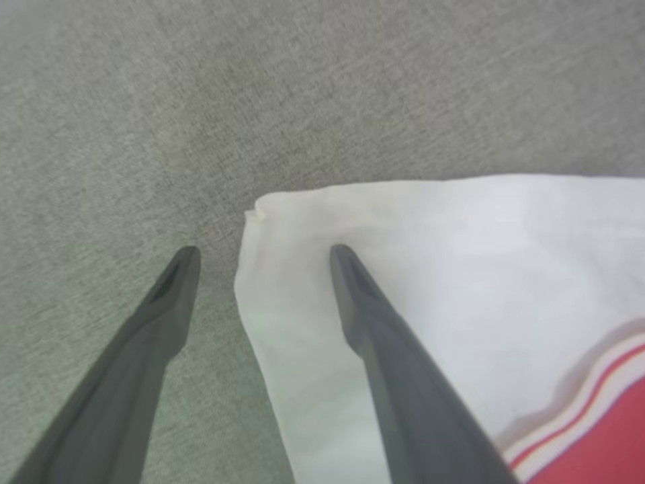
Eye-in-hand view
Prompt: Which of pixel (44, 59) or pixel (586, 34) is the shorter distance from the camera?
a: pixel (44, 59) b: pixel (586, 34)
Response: a

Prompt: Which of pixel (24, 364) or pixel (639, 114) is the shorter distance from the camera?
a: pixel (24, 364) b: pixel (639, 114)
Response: a

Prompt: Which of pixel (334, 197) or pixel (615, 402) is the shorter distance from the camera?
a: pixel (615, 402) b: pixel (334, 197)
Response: b

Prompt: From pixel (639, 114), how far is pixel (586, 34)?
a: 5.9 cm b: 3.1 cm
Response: b

